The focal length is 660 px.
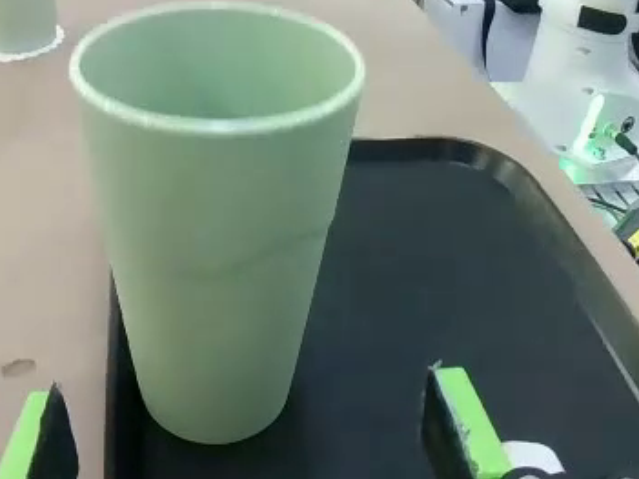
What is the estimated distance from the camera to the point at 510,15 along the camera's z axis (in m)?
1.979

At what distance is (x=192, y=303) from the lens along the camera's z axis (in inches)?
7.82

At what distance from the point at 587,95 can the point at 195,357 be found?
24.25 inches

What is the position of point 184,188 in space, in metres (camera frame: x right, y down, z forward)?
(-0.034, -0.013, 0.166)

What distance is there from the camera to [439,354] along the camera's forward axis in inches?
12.40

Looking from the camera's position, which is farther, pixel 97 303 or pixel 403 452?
pixel 97 303

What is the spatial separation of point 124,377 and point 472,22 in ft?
6.089

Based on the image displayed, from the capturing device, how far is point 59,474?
0.119 m

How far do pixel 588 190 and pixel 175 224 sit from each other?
63.3 centimetres

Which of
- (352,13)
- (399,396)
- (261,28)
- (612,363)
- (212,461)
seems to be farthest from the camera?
(352,13)

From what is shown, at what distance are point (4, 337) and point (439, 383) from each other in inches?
9.24

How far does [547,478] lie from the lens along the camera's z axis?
10.7 cm

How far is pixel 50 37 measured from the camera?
541mm

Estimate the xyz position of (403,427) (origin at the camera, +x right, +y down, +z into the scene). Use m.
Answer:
(0.037, 0.082, 0.280)

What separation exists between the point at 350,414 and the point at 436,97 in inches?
12.37

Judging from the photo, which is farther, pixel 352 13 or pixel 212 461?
pixel 352 13

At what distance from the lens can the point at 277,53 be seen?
0.222 metres

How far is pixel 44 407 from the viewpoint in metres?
0.120

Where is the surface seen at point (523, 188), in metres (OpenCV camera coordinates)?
(0.134, -0.031, 0.418)

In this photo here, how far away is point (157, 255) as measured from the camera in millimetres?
187

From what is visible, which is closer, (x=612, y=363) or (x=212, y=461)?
(x=212, y=461)

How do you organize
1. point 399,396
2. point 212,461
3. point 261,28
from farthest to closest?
point 399,396
point 212,461
point 261,28
